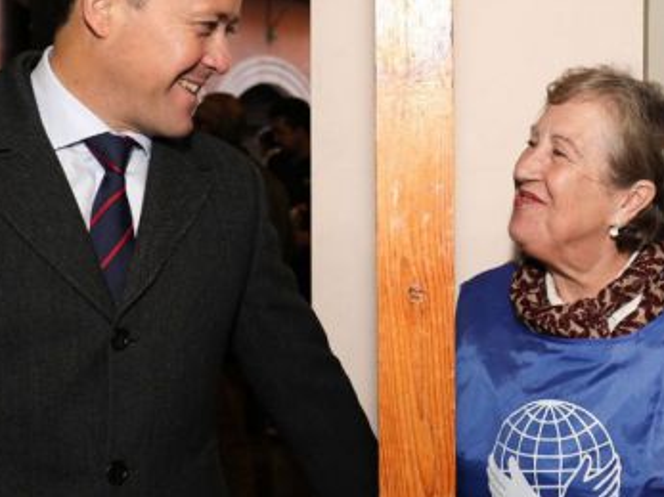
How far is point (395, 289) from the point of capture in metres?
1.56

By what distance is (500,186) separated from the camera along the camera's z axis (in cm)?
205

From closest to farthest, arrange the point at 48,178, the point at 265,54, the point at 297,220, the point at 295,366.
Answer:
1. the point at 48,178
2. the point at 295,366
3. the point at 297,220
4. the point at 265,54

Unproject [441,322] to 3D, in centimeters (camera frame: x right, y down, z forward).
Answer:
(15, 10, 157)

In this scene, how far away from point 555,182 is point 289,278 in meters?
0.47

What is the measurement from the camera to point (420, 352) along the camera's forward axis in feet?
5.15

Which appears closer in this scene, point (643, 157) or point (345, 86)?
point (643, 157)

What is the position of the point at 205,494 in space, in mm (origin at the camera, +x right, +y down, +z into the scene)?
(-190, 371, 1717)

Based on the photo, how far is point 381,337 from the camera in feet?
5.15

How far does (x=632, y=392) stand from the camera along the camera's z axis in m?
1.64

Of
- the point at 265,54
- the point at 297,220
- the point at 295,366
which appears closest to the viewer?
the point at 295,366

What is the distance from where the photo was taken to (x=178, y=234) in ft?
5.50

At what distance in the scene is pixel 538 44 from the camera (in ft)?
6.67

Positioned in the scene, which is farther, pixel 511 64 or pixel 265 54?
pixel 265 54

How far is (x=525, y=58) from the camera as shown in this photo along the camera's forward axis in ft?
6.68

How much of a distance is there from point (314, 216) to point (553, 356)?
0.57 m

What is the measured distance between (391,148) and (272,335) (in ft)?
1.50

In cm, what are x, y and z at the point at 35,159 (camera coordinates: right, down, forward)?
(-41, -12, 159)

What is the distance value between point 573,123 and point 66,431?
0.86 metres

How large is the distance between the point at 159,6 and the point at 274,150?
14.6 feet

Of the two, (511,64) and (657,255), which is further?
(511,64)

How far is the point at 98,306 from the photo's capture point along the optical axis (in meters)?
1.57

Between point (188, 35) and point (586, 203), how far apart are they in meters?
0.63
